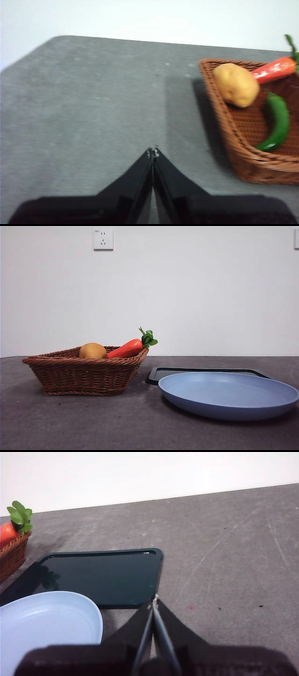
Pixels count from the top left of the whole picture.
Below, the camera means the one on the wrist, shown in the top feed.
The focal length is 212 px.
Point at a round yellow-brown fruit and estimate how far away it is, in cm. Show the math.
Location: (237, 84)
Endpoints: (223, 63), (249, 104)
Apparent span = √((249 − 223)² + (104 − 63)²) = 49 px
Real span ≈ 8.7 cm
Depth = focal length × real span / apparent span = 212 × 8.7 / 49 = 37.6 cm
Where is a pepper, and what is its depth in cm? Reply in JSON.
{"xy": [279, 122], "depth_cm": 31.7}
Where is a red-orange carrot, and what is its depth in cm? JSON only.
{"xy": [275, 69], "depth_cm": 40.8}
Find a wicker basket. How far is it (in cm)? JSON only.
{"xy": [224, 135], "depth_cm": 25.2}
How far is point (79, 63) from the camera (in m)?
0.526
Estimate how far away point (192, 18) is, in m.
0.679
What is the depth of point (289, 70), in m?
0.404
